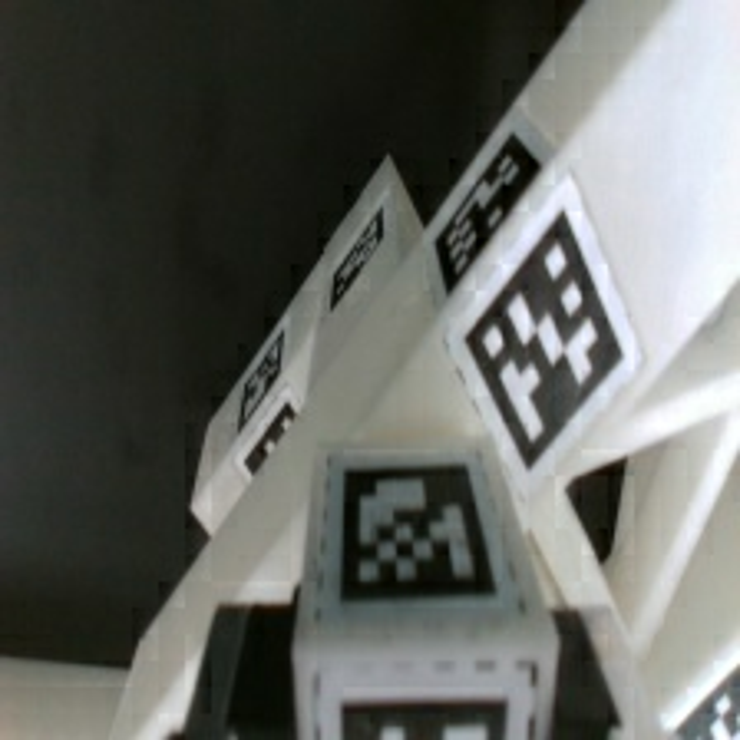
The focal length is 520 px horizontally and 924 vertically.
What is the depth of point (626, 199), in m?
0.09
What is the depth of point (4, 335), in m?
0.19
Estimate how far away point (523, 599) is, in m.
0.07
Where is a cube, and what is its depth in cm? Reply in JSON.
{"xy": [421, 612], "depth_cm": 6.4}
